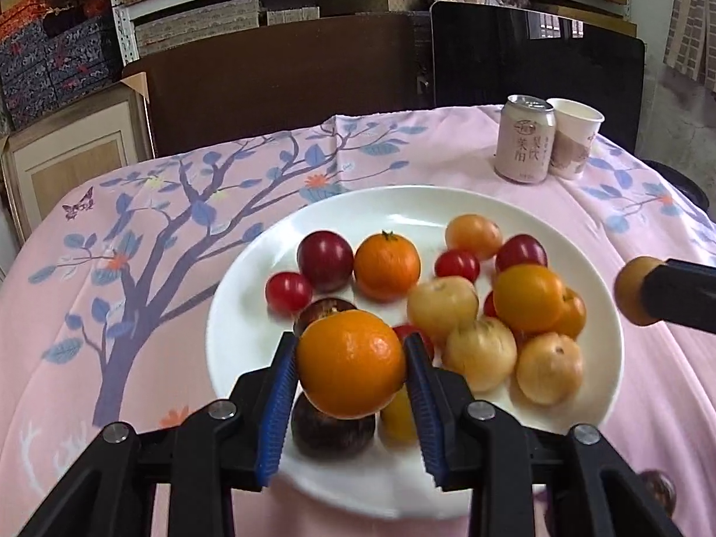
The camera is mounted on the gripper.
Would a leftward swipe starting at the paper cup at 580,122, as seen by the camera, head toward the orange at 350,355?
yes
Starting at the camera, which would the arm touch after the longer straight move, the orange at 350,355 or the drink can at 528,124?
the drink can
An arm moving in from the image's right side grabs the first object it reaches horizontally. Which is it, the orange at 350,355 or the paper cup at 580,122?
the paper cup
Suppose you list the objects from nearest to farthest relative to the camera. Is the orange at 350,355 listed later than the paper cup at 580,122?
no
